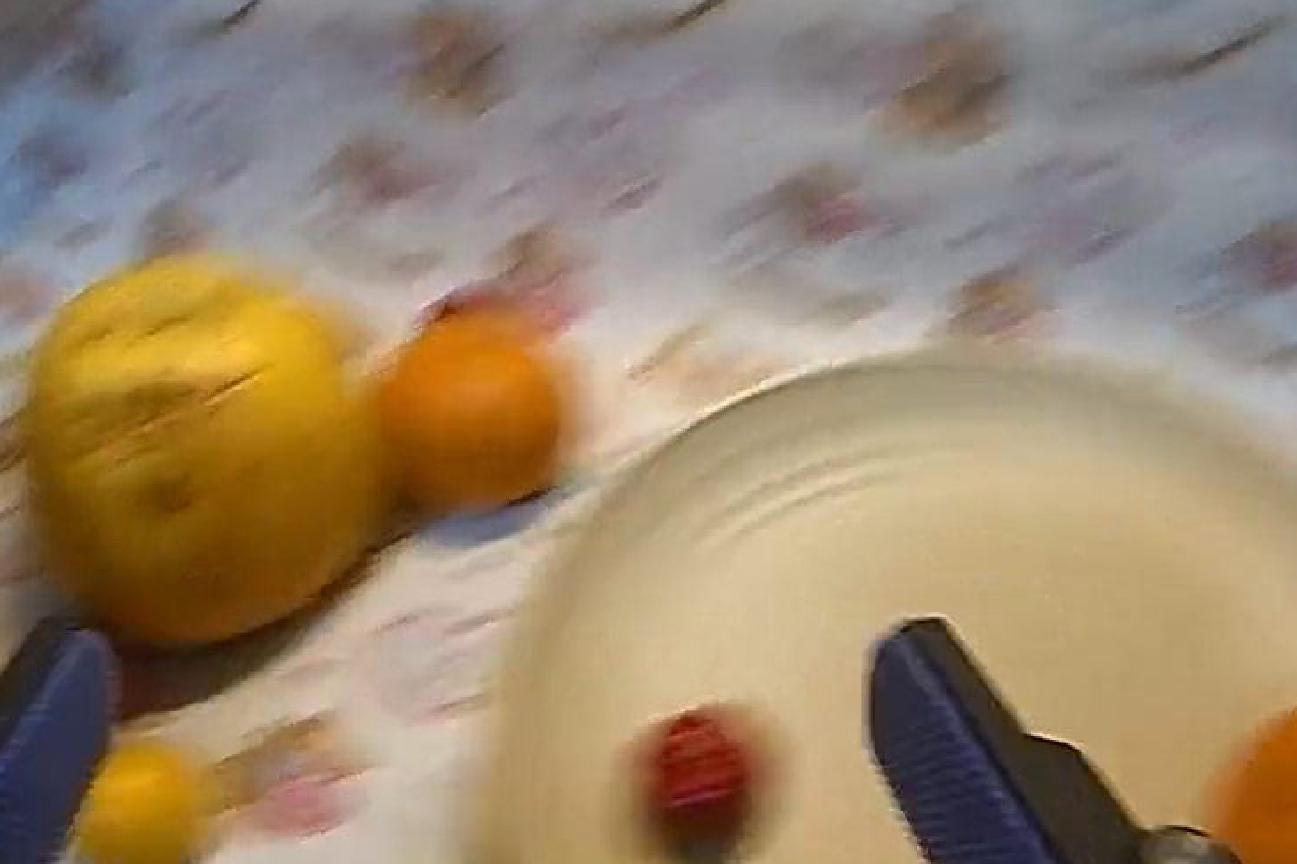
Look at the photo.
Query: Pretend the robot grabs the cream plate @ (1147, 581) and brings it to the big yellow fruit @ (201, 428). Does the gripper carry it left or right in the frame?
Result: left
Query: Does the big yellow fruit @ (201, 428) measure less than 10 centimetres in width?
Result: yes
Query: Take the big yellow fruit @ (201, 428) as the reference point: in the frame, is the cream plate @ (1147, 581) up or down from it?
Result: down
